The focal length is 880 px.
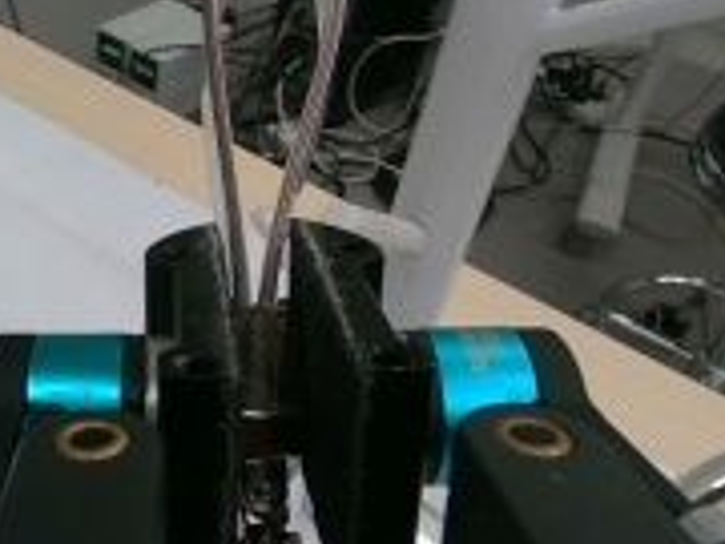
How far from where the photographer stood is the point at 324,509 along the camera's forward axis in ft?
0.296

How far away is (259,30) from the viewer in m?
1.927

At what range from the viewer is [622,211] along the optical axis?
1.753 m

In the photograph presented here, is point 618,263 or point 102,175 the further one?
point 618,263

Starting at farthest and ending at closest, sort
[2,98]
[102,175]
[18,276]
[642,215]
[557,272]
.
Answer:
[642,215] > [557,272] > [2,98] > [102,175] > [18,276]

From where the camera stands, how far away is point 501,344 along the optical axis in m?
0.090

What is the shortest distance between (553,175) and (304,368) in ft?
5.754

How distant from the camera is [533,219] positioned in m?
1.684

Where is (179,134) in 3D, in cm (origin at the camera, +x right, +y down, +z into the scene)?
(-10.6, -8.0, 49.9)

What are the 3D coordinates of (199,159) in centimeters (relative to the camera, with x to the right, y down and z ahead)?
(-9.2, -6.3, 48.4)

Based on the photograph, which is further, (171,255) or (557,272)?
(557,272)

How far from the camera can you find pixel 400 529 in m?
0.083

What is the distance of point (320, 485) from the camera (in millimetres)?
92

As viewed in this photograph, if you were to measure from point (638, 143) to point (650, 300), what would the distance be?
0.518 m

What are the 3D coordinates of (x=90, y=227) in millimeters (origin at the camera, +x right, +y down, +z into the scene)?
(-127, -21, 395)

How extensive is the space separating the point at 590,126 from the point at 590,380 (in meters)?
1.614

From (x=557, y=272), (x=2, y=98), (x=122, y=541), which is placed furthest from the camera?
(x=557, y=272)

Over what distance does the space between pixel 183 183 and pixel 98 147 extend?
5.6 centimetres

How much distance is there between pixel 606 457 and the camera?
0.073 m

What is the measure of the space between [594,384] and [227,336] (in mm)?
360

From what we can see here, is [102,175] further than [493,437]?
Yes

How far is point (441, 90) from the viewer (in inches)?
7.83

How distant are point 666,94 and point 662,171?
22.7 cm
